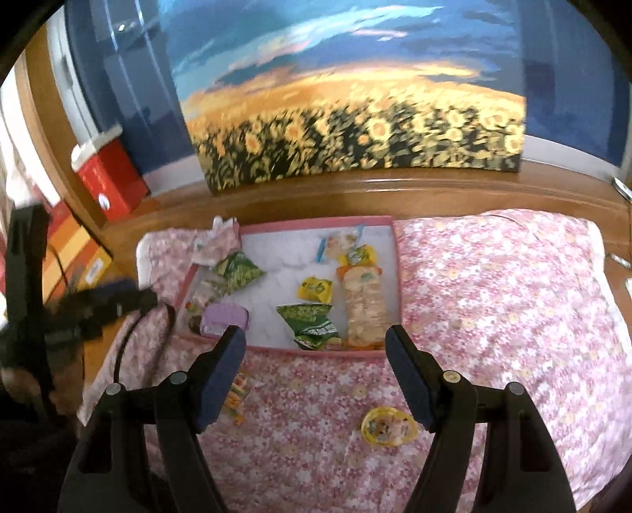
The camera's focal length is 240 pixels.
Q1. Distance from camera: which is greater, the jelly cup at (389,426) or the surface at (275,418)?
A1. the surface at (275,418)

Q2. What's the camera depth reading for the surface at (361,104)? In centimeters, please.
A2. approx. 24.8 centimetres

Q3. Can you tell how far the surface at (264,274) is from the camera? In centimeters, please.
A3. approx. 31.8 centimetres

Q4. What depth would a depth sensor at the camera report for the surface at (128,165)? In centimeters, please.
A4. approx. 43.8 centimetres

Q5. Which one is more distant from the lens: the surface at (365,217) or the surface at (117,198)?
A5. the surface at (117,198)

